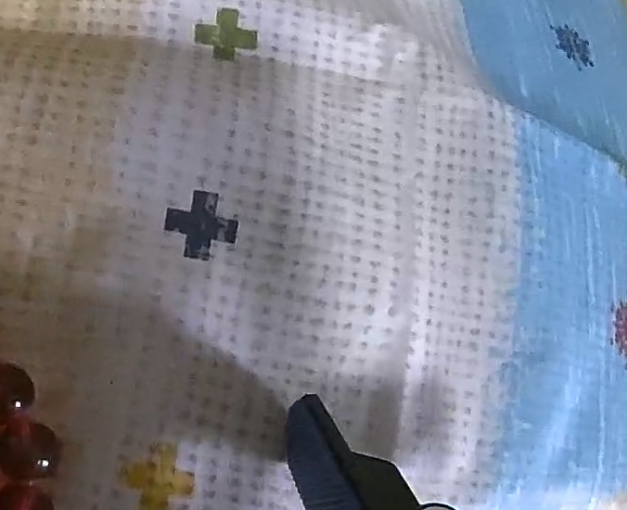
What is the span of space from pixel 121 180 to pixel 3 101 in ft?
0.12

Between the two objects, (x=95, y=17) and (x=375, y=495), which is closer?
(x=375, y=495)

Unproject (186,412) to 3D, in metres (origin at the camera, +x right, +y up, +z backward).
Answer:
(-0.025, -0.032, -0.112)

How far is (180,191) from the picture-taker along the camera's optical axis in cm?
12.6

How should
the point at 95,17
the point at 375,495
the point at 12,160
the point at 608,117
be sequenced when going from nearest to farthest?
the point at 375,495 < the point at 12,160 < the point at 95,17 < the point at 608,117

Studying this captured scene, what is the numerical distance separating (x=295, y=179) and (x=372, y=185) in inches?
0.81

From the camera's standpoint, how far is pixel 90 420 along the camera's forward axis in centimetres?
10.5

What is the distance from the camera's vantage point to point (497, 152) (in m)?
0.16

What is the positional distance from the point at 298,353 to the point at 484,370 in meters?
0.05

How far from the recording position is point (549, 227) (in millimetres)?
161

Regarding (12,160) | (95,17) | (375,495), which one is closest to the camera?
(375,495)

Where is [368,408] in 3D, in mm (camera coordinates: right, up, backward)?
(14, -34, -126)

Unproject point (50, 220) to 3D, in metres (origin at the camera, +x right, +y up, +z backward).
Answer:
(-0.056, 0.008, -0.114)

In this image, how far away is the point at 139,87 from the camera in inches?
5.12

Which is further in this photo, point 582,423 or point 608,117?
point 608,117

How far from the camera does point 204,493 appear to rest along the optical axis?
4.27 inches

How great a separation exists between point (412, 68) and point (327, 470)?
11.2 centimetres

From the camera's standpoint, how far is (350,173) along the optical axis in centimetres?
14.2

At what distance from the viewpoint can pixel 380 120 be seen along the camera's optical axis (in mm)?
151

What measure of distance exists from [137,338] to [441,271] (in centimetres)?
7.6

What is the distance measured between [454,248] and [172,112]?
0.257 ft

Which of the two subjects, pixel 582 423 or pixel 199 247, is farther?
pixel 582 423

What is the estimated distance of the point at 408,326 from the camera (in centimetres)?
13.6
